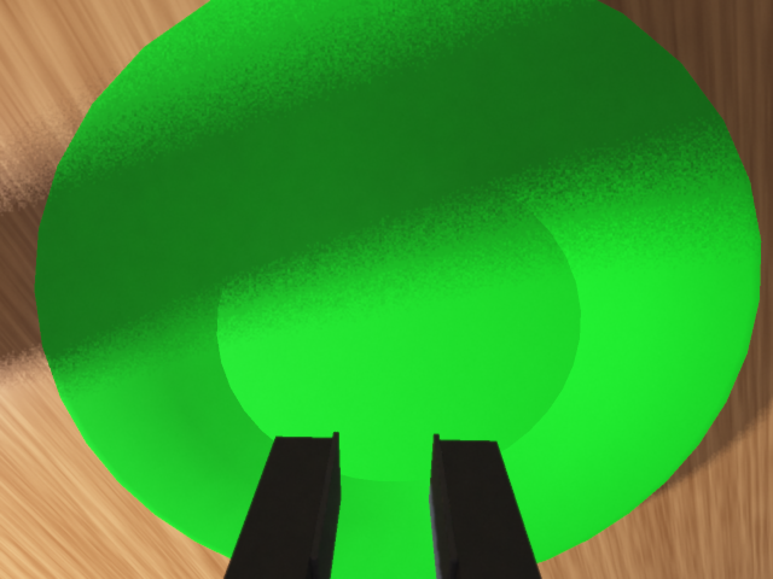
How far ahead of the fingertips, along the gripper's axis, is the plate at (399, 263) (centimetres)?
about 8.0 cm
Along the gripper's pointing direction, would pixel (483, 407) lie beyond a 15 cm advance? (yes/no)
no
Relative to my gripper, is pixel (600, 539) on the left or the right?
right
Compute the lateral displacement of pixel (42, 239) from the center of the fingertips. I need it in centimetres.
left: 10.6 cm
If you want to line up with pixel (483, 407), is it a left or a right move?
right
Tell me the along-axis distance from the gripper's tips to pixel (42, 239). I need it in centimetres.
about 5.8 cm
